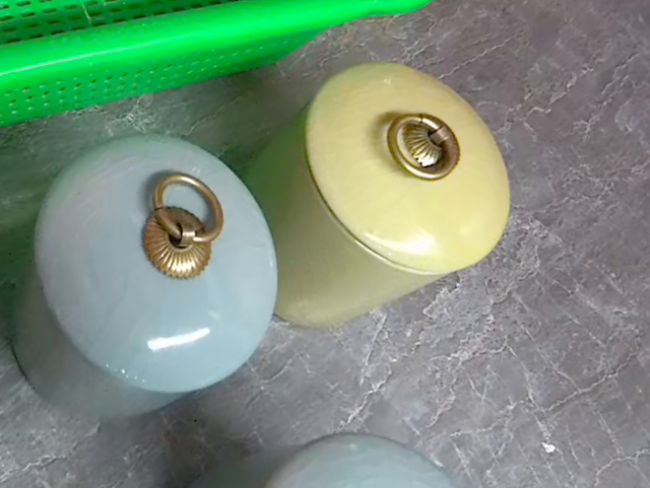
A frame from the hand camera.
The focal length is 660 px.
Work out which of the spot at pixel 564,191 and the spot at pixel 265,354 is closer to the camera. Answer: spot at pixel 265,354
Compute the depth of the spot at pixel 116,95 in camera coordinates. Report lengths in inches. Round it. Just the number. Answer: 12
what depth is the spot at pixel 186,237 at
Report lengths in inches. Round it. Just the number. Answer: 8
